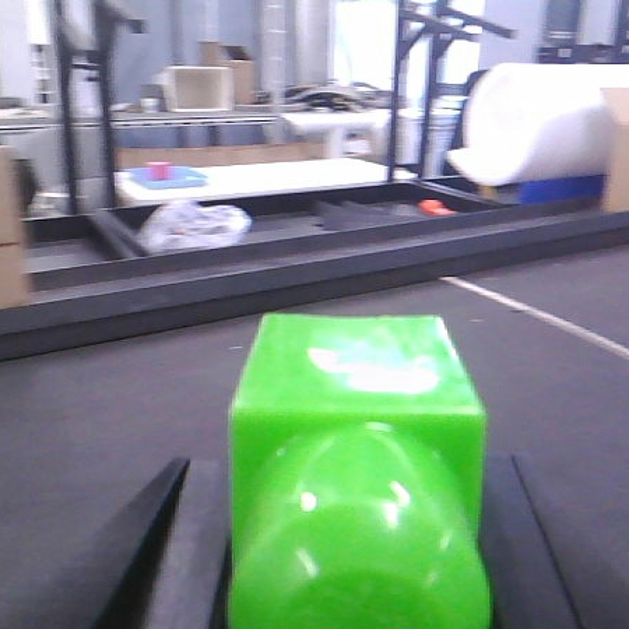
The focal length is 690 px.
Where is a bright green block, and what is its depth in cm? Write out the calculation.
Position in the image: (358, 427)
Endpoints: (232, 492), (480, 492)
Apparent size = 480 - 232 = 248 px
Real size ≈ 3.5 cm
Distance from the camera = focal length · real size / apparent size = 690 · 3.5 / 248 = 9.7 cm
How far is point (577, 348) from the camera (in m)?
1.026
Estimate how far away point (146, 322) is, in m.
1.020
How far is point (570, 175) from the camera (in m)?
1.981
